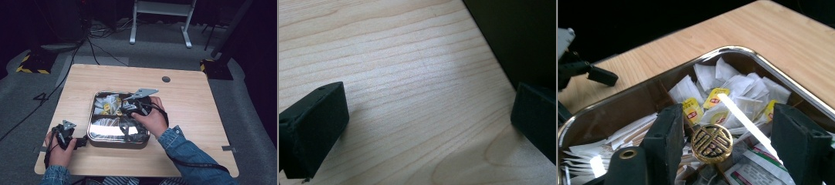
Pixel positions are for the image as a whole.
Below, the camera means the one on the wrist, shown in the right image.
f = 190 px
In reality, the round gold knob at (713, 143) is 3 centimeters wide.
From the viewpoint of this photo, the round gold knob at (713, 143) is 15 centimeters away.
